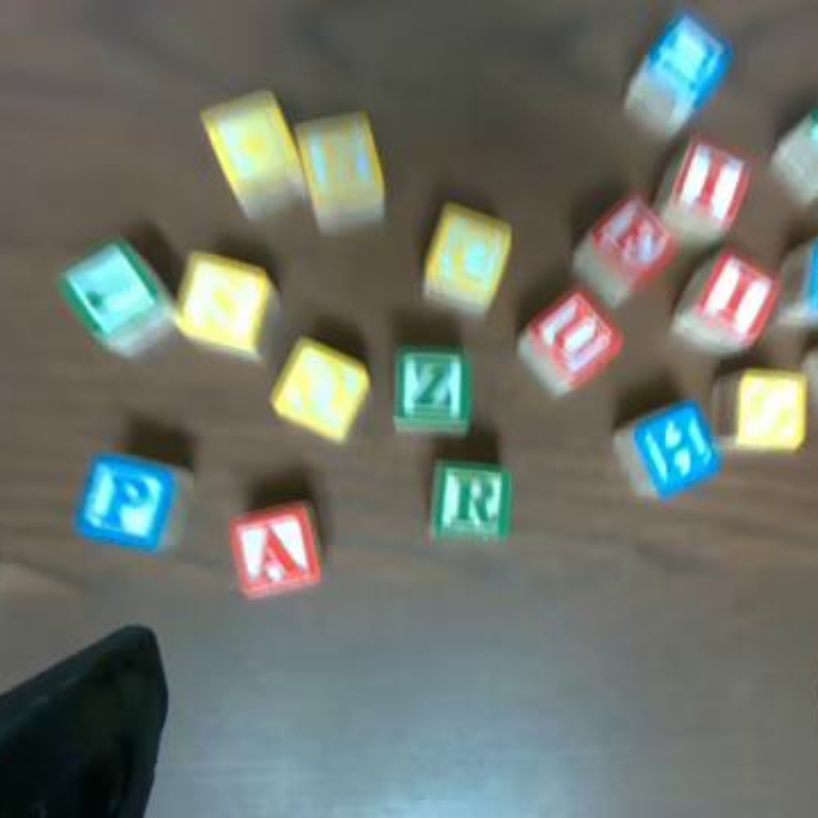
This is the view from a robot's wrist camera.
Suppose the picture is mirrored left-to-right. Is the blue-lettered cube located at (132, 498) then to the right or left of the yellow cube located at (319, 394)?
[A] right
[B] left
A
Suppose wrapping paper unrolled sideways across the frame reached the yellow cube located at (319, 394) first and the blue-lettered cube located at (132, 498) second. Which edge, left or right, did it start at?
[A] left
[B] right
B
